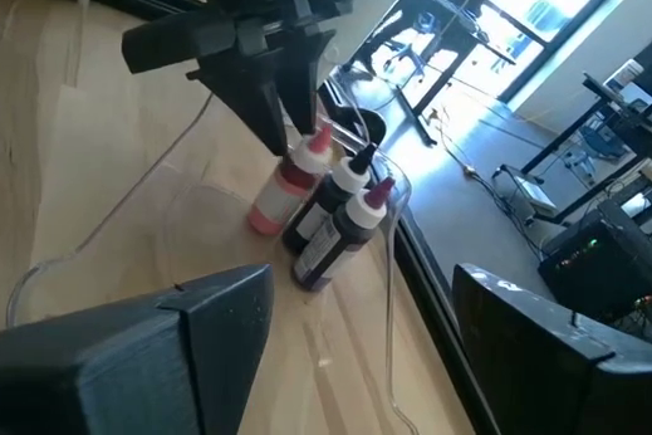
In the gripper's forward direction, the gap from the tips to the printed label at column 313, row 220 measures 21.0 centimetres.
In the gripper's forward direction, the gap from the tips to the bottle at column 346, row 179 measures 20.3 centimetres.
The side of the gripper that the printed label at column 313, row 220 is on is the left.
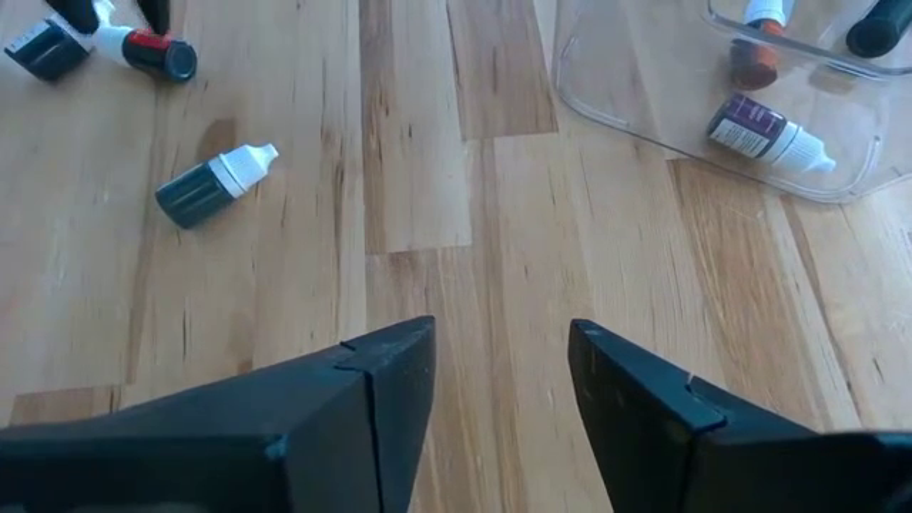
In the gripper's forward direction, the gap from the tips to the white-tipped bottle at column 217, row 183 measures 8.5 centimetres.
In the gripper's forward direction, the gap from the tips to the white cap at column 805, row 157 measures 9.3 centimetres.
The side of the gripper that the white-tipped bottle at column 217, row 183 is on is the left.
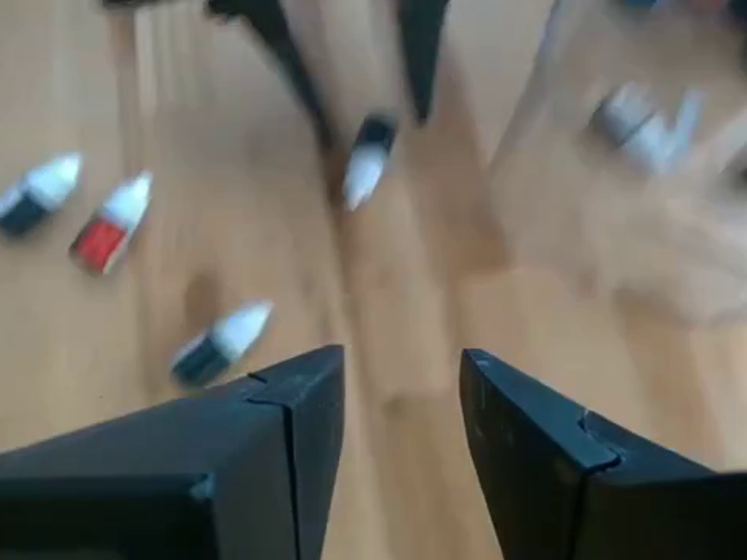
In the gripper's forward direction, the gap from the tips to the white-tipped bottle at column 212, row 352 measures 9.4 centimetres.
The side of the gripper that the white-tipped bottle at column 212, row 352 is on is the left.
